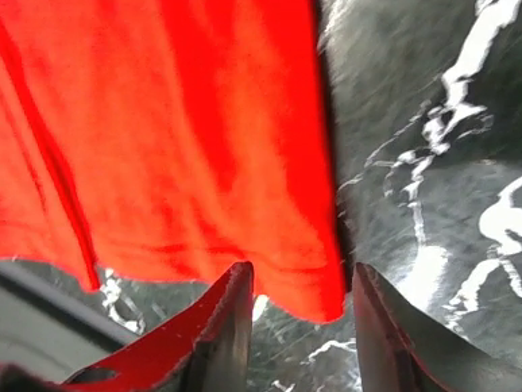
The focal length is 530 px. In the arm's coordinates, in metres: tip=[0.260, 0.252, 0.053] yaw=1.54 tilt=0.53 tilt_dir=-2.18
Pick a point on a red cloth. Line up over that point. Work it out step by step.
Red cloth: at (93, 41)
Where the gripper would land: (360, 193)
Gap right in the image ≈ -0.101 m
Gap up in the image ≈ 0.042 m
Image right, in the arm's axes = (cos(yaw), sin(yaw)) = (cos(1.54), sin(1.54)) = (0.031, 1.000)
Image up, in the arm's axes = (-sin(yaw), cos(yaw)) = (-1.000, 0.031)
Move = gap right × image right + gap up × image up = -0.101 × (0.031, 1.000) + 0.042 × (-1.000, 0.031) = (-0.045, -0.100) m
New position = tip + move = (0.260, 0.252) + (-0.045, -0.100) = (0.215, 0.152) m
Distance to move = √((-0.045)² + (-0.100)²) = 0.110 m
Lined up before the move (within 0.02 m)? 0.110 ≥ 0.02, so no
